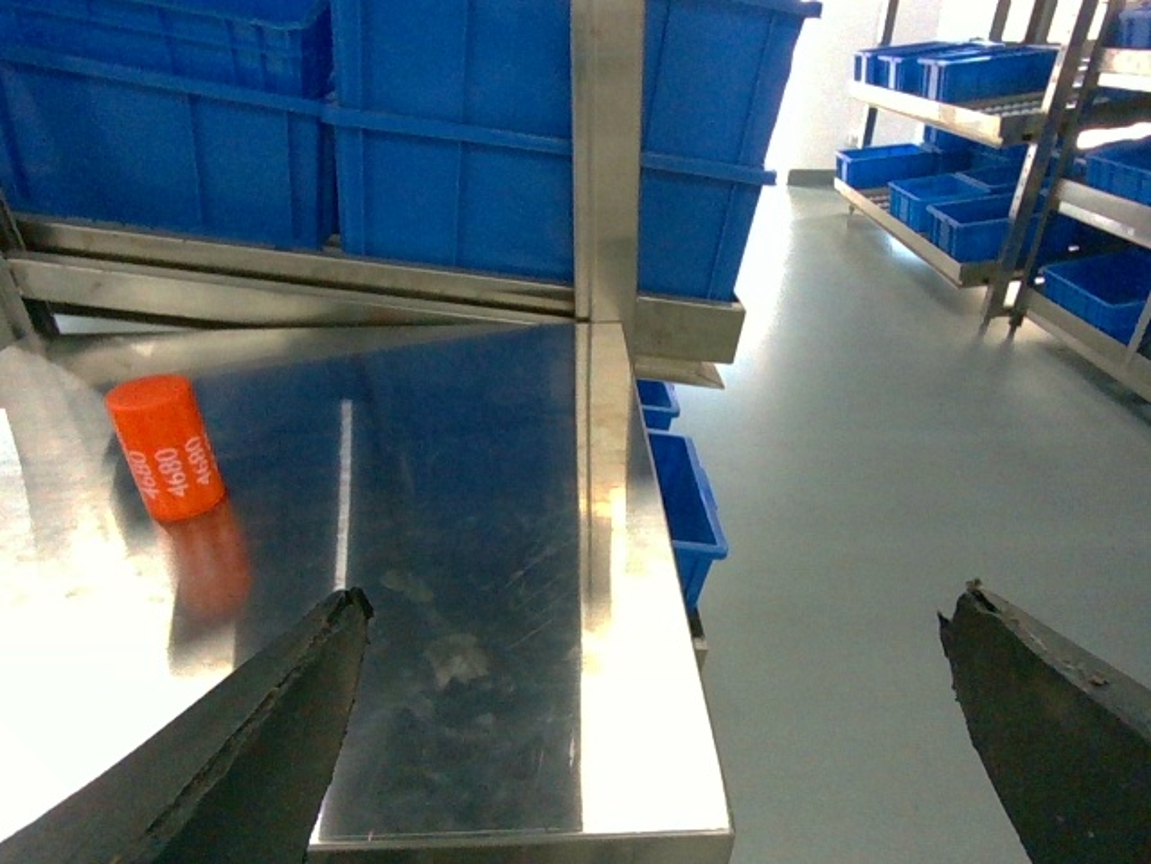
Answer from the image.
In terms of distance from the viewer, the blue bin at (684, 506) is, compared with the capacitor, farther.
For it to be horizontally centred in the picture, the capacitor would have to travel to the right.
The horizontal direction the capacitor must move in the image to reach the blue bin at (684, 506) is right.
